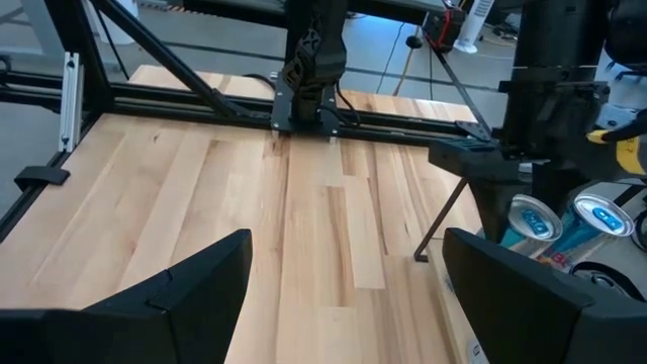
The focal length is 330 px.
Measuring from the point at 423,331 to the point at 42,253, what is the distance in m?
0.464

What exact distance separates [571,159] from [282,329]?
1.063ft

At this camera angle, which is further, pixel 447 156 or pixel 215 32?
pixel 215 32

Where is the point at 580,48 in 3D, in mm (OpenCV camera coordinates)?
(192, -101, 239)

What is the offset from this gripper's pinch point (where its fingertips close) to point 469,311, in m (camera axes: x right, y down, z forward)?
(0.031, 0.017, -0.018)

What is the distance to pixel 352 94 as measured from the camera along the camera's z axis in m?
0.739

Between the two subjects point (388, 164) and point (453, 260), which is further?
point (388, 164)

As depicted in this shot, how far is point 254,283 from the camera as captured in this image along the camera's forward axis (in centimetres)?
40.0

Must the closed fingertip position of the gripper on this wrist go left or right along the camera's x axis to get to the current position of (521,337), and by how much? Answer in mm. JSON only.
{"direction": "right", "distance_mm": 34}

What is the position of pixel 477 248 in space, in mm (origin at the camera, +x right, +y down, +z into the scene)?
(42, 17, 87)

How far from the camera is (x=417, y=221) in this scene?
0.512 metres

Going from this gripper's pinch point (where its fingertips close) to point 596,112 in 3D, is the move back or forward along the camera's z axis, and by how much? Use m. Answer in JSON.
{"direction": "forward", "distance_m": 0.130}

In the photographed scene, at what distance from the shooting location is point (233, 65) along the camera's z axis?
2.382 meters

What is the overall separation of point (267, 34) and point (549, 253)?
9.491ft

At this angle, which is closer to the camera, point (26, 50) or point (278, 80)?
point (278, 80)

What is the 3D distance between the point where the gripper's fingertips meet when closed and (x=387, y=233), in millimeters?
393

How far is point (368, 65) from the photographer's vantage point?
275.9 centimetres

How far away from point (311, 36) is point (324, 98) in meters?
0.155

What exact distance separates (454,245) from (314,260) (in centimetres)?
35.0

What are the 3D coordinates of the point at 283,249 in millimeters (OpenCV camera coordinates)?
(-51, 87, 441)

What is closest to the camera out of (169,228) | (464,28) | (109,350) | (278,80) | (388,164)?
(109,350)

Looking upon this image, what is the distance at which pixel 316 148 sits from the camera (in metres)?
0.599

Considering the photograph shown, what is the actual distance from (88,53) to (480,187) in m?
0.583

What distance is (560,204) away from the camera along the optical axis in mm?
306

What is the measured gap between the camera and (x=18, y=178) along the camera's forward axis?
1.454 ft

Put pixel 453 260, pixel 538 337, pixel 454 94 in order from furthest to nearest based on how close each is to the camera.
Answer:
pixel 454 94, pixel 453 260, pixel 538 337

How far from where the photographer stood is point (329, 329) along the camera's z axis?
1.235 feet
